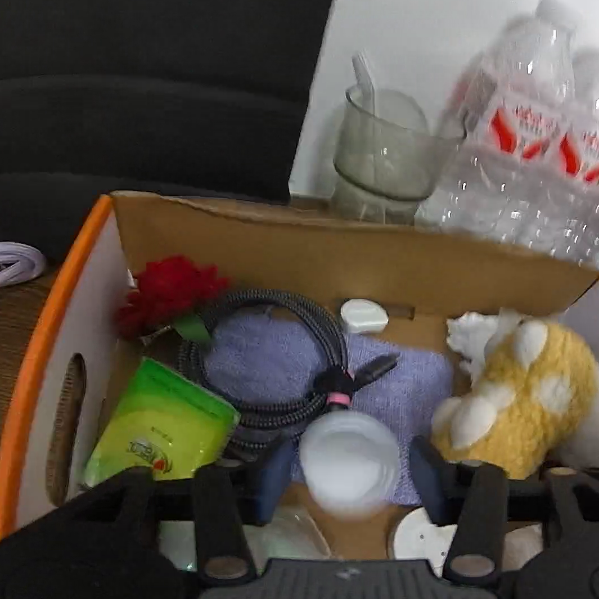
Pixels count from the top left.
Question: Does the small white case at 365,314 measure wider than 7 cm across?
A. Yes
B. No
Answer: B

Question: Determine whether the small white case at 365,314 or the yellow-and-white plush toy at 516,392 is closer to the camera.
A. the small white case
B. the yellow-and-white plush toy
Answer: B

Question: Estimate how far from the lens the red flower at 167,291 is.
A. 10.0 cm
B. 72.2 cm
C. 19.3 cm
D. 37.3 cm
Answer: C

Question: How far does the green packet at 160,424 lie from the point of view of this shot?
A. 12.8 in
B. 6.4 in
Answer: B

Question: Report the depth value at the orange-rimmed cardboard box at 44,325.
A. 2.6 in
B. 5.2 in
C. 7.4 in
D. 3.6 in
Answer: B

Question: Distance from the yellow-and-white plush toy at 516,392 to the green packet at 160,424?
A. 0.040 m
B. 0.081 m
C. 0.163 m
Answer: C

